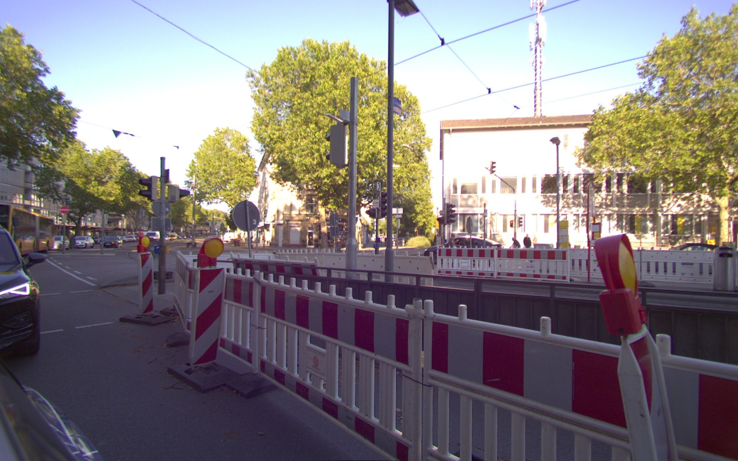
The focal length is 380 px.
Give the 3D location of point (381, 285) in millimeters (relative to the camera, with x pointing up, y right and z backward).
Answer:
(-942, 304, -6574)

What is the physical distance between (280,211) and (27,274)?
166ft

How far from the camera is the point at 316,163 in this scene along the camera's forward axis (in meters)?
38.5

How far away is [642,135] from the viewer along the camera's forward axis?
27.1 meters

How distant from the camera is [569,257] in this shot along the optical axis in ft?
35.8

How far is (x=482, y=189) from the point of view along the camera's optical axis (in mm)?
40485

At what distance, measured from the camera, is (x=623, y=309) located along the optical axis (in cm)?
803

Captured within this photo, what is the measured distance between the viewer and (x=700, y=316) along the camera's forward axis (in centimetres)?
731

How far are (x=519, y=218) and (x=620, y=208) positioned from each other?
8838mm

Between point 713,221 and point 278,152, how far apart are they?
132ft

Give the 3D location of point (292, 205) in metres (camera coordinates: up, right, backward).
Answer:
(3.31, -10.01, -54.16)

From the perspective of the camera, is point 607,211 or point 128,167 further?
point 128,167

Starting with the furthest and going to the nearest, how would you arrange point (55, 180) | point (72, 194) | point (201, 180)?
point (72, 194), point (55, 180), point (201, 180)

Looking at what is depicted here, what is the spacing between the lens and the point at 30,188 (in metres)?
64.7

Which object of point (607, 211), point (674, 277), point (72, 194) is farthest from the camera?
point (72, 194)

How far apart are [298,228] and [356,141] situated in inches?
1952

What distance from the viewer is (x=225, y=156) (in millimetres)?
57667

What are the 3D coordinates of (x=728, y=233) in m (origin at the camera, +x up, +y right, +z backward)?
(-0.30, 26.34, -27.66)

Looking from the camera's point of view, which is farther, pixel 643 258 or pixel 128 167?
pixel 128 167

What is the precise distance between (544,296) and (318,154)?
27.2m

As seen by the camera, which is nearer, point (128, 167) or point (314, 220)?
point (314, 220)

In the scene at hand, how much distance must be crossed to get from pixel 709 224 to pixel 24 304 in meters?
45.7

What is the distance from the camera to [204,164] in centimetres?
6258
